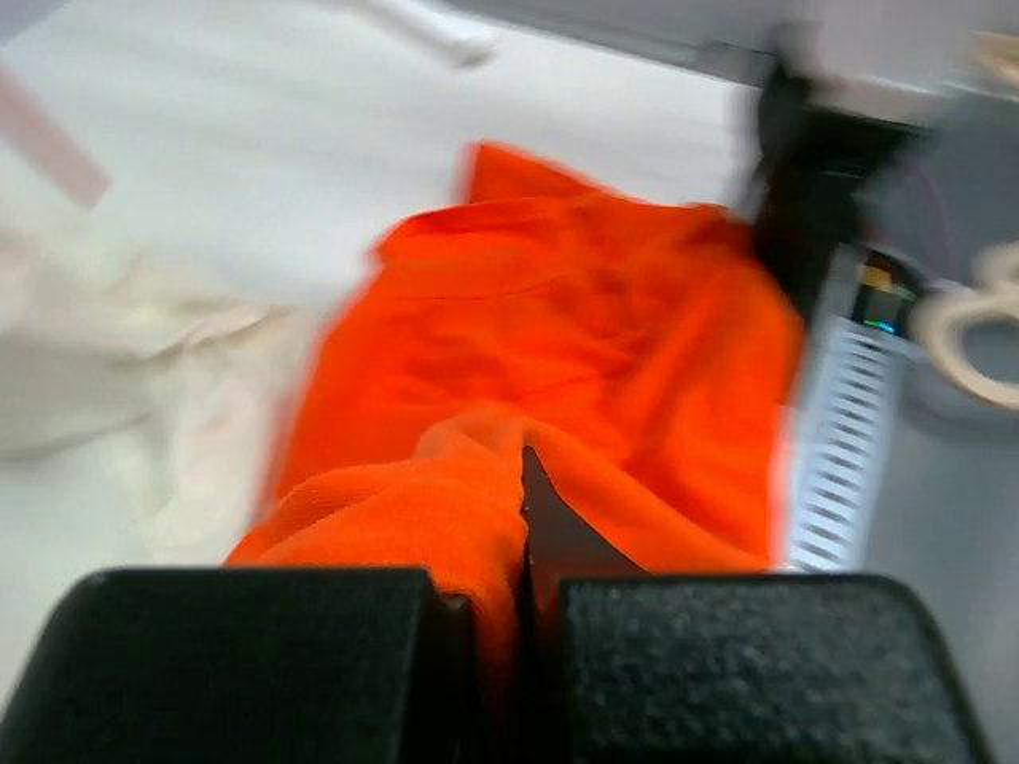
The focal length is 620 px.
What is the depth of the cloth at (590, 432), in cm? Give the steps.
Actual span ≈ 26.0 cm
Edges: (333, 327), (770, 506)
Apparent span = √((770 − 333)² + (506 − 327)²) = 472 px
Depth = focal length × actual span / apparent span = 620 × 26.0 / 472 = 34.2 cm
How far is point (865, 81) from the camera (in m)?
0.265
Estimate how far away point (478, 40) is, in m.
0.539
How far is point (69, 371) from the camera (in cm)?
38.0
